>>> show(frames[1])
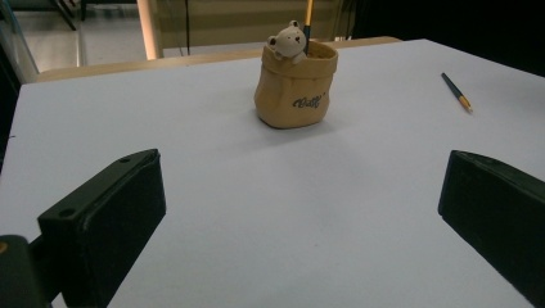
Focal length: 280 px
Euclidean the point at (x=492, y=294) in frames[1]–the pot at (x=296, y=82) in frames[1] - 0.22m.
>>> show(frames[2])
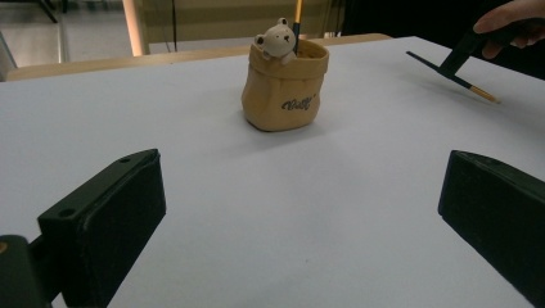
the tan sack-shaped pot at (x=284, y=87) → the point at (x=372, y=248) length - 0.15m.
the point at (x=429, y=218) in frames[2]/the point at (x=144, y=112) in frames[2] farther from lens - The point at (x=144, y=112) in frames[2].
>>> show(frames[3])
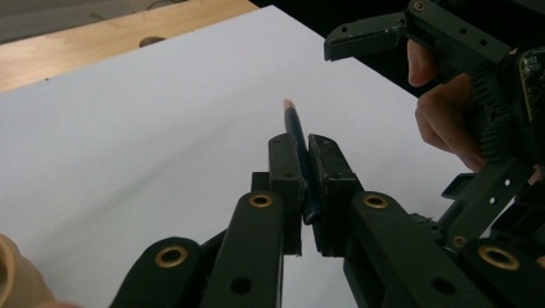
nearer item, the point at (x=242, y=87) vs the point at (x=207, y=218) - The point at (x=207, y=218).
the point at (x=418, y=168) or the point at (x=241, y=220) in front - The point at (x=241, y=220).
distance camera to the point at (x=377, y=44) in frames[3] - 0.15m.
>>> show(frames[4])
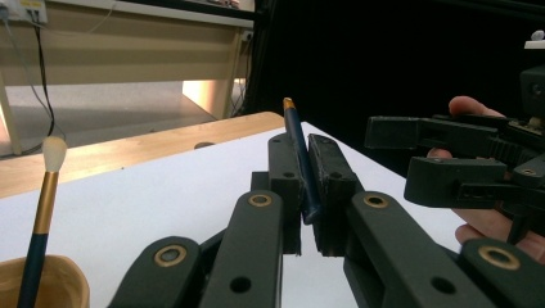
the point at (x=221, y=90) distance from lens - 1.95m.
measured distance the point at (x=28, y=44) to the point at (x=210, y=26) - 0.84m.
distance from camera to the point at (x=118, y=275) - 0.24m.
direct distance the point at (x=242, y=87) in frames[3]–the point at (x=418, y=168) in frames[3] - 0.25m.
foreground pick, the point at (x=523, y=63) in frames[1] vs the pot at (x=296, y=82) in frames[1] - The pot at (x=296, y=82) in frames[1].
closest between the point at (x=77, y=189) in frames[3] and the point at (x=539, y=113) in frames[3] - The point at (x=539, y=113) in frames[3].
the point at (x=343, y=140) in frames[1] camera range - 0.30m.
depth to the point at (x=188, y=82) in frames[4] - 2.26m.
